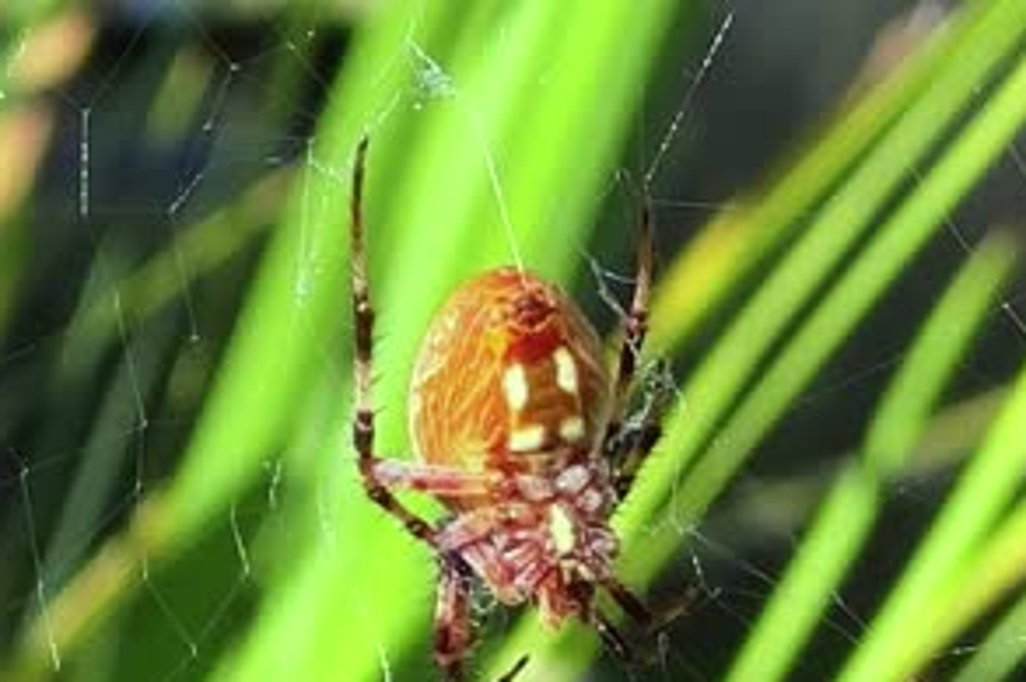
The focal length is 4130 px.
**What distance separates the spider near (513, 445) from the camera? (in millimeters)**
178

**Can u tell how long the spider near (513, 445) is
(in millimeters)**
24

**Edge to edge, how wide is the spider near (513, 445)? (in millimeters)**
13

